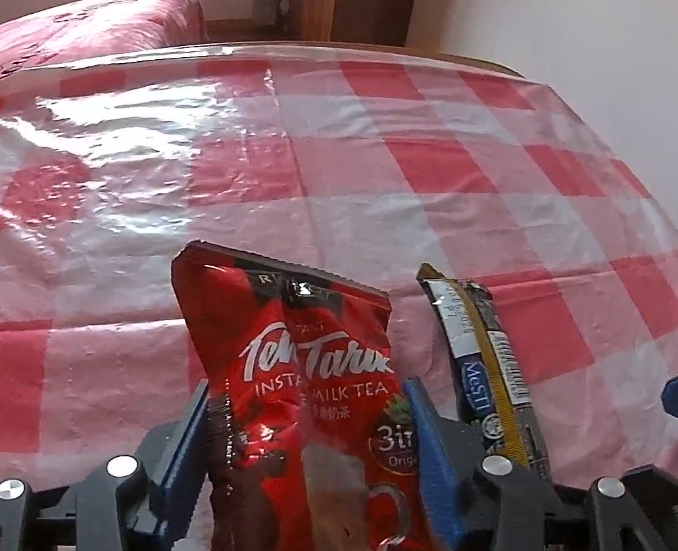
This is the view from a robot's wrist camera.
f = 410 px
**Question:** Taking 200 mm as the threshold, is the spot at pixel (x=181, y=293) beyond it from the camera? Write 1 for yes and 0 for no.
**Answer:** 0

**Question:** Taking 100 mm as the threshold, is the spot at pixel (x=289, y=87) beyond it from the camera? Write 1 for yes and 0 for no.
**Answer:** 1

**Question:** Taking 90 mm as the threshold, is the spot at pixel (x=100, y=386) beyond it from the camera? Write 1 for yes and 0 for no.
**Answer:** 1

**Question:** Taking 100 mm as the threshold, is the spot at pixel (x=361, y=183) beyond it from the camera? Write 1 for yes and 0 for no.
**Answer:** 1

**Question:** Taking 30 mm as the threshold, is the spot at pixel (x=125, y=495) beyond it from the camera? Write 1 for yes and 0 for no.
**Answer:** 1

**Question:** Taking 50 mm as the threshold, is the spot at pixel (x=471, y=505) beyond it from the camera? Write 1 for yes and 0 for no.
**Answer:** 1

